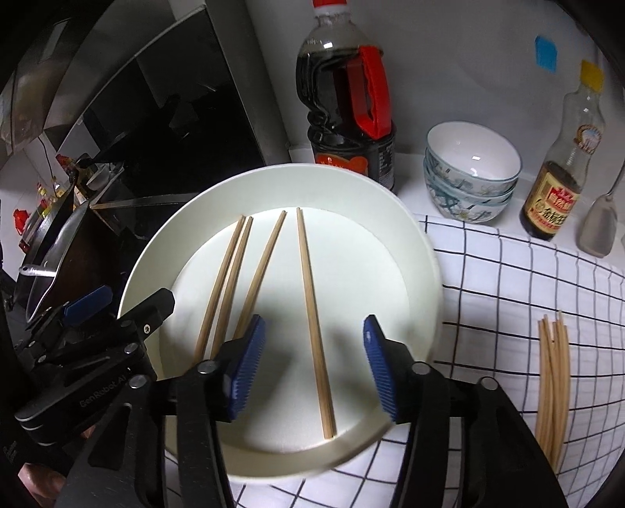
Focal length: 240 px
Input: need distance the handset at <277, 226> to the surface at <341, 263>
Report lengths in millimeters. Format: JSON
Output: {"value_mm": null}
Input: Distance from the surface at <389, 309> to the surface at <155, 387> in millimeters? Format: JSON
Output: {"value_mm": 180}
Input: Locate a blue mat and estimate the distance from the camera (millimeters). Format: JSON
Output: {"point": null, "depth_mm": null}
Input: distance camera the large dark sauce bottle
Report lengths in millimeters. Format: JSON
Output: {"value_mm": 187}
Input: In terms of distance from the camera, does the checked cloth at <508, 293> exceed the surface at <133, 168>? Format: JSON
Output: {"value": false}
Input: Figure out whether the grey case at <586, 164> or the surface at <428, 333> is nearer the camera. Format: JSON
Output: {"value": null}
